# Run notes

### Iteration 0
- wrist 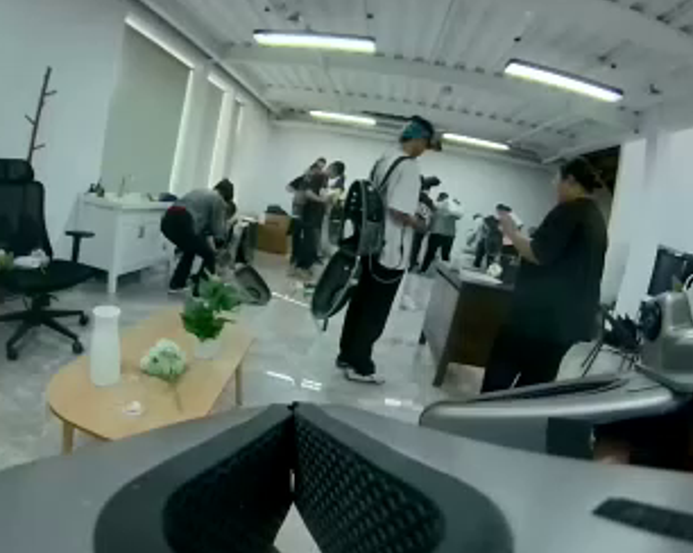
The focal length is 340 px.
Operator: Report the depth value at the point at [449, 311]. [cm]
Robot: 237
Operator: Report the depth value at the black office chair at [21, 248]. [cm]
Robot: 155
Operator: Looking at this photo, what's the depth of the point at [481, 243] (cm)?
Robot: 588
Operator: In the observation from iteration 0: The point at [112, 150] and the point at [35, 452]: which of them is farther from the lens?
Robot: point at [112, 150]

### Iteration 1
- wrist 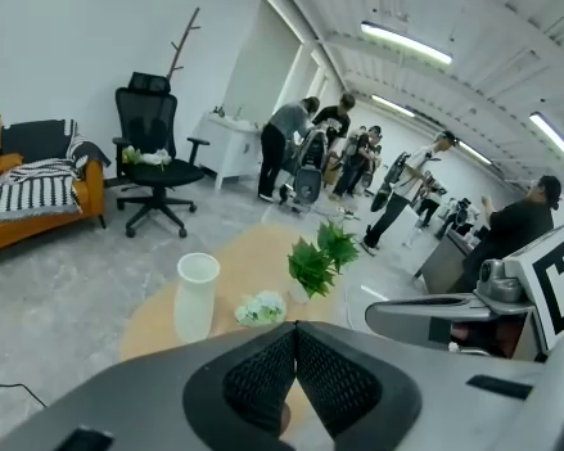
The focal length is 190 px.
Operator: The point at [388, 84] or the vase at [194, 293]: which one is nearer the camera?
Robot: vase at [194, 293]

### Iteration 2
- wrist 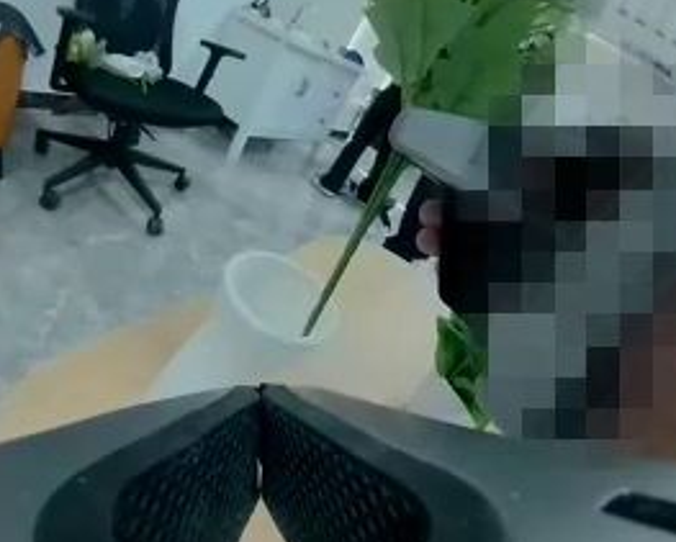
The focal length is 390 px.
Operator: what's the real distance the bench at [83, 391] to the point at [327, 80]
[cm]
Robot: 242
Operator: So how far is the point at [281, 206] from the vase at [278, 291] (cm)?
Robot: 176
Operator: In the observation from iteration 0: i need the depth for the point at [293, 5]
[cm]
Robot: 264

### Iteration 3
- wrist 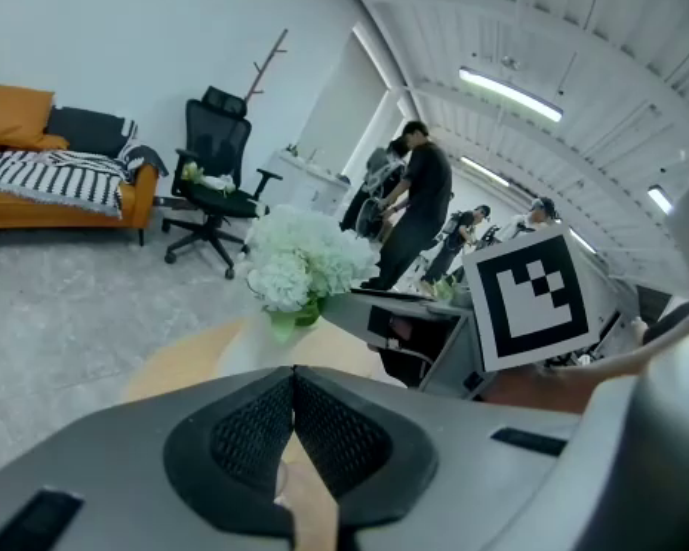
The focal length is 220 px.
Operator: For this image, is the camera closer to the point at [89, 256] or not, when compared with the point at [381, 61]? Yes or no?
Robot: Yes

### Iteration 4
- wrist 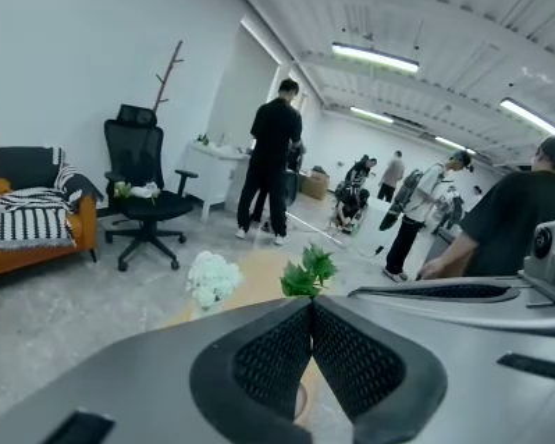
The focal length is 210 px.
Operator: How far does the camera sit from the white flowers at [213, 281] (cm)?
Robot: 46
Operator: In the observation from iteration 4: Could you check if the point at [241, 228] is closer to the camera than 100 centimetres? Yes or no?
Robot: No
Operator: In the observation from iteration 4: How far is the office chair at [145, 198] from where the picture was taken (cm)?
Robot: 146
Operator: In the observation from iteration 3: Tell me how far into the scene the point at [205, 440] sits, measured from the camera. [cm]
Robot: 6
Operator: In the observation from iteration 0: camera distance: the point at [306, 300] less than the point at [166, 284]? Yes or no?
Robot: No
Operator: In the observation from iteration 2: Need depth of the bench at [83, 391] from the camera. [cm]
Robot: 34
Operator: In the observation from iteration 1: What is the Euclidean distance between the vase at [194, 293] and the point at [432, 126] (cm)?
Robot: 581
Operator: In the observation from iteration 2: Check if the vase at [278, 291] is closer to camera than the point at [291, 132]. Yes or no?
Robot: Yes
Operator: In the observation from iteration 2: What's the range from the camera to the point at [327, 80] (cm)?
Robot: 233
